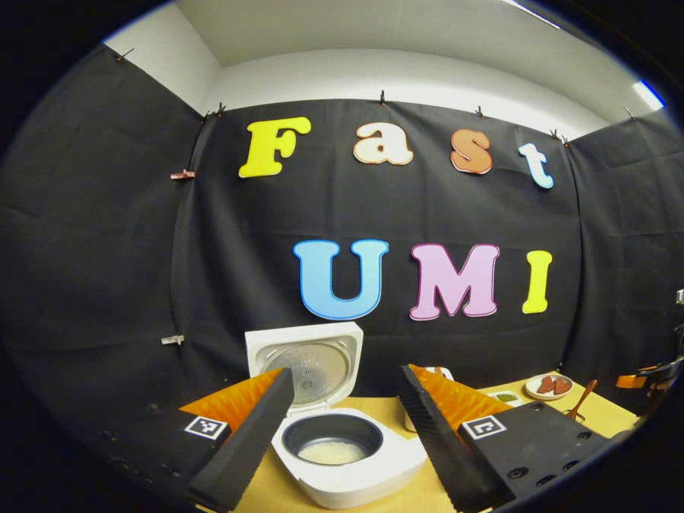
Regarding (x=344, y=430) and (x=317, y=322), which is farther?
(x=317, y=322)

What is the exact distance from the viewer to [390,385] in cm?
77.0

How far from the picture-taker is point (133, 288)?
58.1cm

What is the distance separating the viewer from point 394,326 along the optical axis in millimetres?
792

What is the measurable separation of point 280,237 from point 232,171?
0.388 meters

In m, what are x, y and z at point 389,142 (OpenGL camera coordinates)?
(0.188, 0.511, -0.855)

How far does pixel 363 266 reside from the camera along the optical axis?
2.672 ft

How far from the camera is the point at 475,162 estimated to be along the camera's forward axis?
82.7 centimetres

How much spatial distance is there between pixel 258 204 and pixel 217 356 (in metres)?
0.683

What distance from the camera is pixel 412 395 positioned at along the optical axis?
0.359 ft

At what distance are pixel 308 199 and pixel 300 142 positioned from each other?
287 millimetres

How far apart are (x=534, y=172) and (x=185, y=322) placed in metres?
1.654

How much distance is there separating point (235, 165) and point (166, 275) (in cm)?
56.4

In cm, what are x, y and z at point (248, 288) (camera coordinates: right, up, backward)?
(-33.3, -12.8, -81.9)

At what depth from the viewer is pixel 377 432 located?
1.193ft

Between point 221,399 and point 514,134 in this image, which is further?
point 514,134

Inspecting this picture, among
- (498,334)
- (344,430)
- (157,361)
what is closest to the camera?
(344,430)

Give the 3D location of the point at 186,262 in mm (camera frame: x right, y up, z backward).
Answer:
(-602, -24, -811)

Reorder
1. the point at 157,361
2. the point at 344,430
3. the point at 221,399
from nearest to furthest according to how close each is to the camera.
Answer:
the point at 221,399, the point at 344,430, the point at 157,361

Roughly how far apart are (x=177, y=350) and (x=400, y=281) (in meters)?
0.899

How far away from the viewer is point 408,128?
85.7cm

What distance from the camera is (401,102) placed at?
85.7 centimetres
